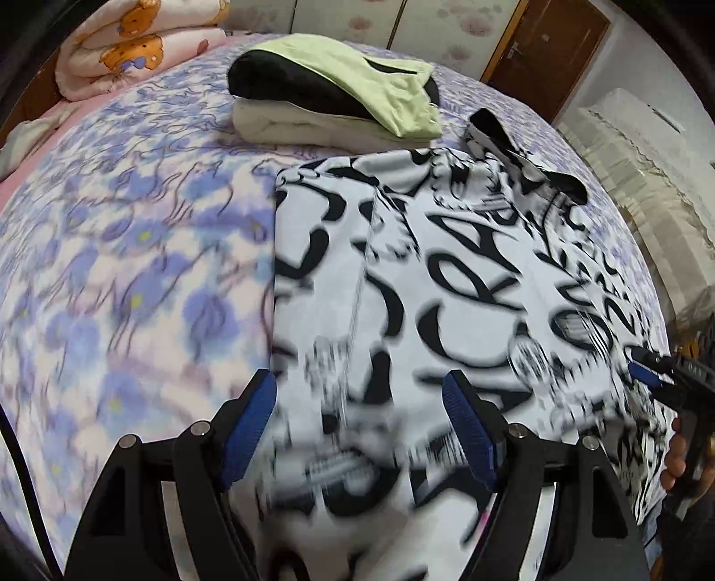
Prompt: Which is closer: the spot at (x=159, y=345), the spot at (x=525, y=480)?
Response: The spot at (x=525, y=480)

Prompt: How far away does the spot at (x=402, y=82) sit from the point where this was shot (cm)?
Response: 28.9 centimetres

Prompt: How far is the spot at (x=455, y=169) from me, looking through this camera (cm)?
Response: 26.9 centimetres

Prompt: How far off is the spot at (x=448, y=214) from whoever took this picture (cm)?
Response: 25.8 centimetres

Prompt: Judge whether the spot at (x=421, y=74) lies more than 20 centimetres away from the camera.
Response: Yes

